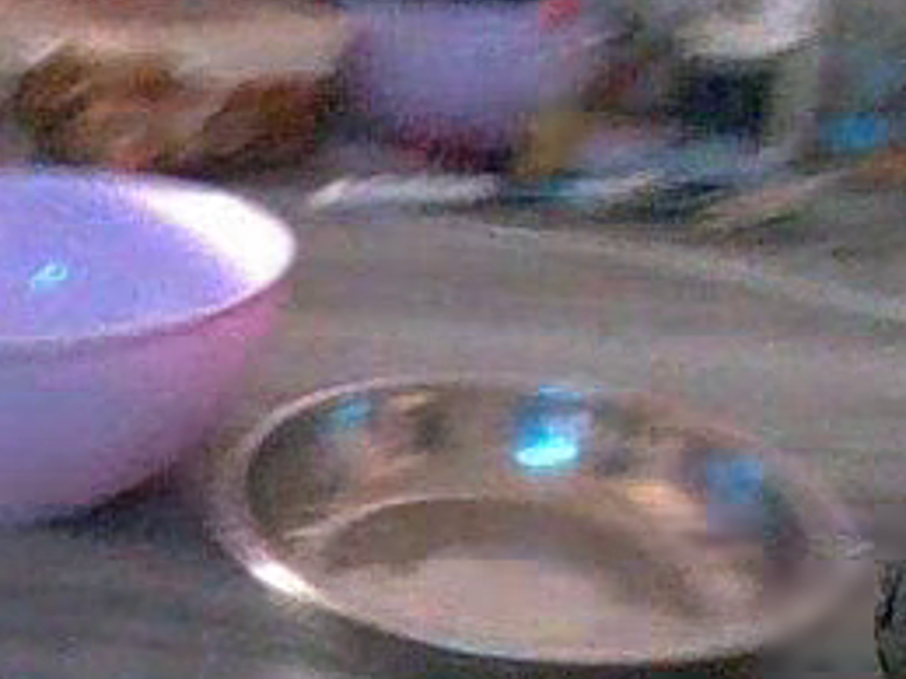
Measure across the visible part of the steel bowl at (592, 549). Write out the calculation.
Actual span ≈ 13.7 cm
Endpoints: (229, 549), (862, 549)
Apparent span = 862 - 229 = 633 px
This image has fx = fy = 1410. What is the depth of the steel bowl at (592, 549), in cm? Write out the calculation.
Depth = focal length * actual span / apparent span = 1410 * 13.7 / 633 = 30.5 cm
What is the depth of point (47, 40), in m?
0.645
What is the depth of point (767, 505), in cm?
33.0
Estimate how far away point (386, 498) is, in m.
0.349
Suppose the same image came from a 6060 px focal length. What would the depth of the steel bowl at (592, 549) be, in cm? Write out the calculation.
Depth = focal length * actual span / apparent span = 6060 * 13.7 / 633 = 131.2 cm
